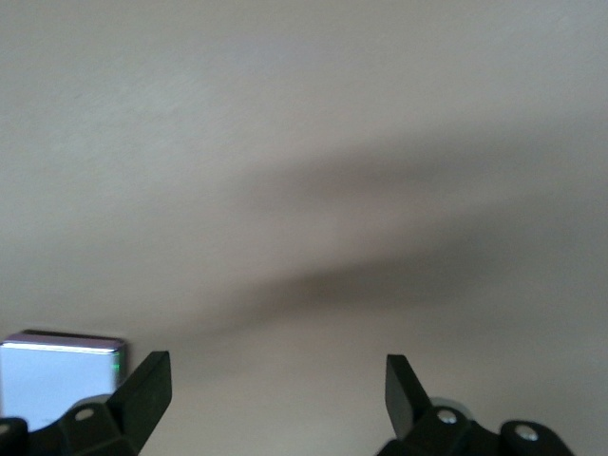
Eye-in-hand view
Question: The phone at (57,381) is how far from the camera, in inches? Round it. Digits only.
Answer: 10

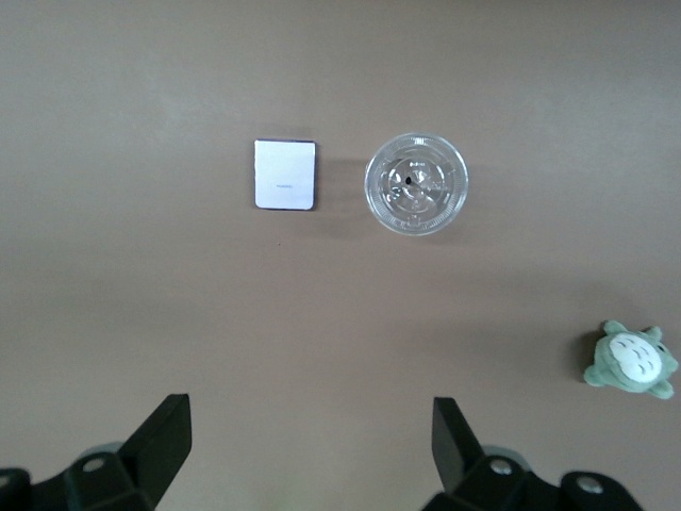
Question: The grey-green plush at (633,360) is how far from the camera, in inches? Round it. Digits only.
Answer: 20

